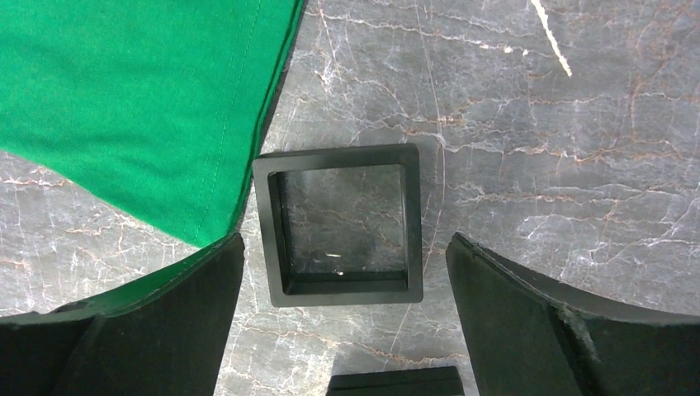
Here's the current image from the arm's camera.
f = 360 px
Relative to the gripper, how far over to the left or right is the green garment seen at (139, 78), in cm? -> Left: 9.5 cm.
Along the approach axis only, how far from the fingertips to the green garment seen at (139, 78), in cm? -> 6.5 cm.
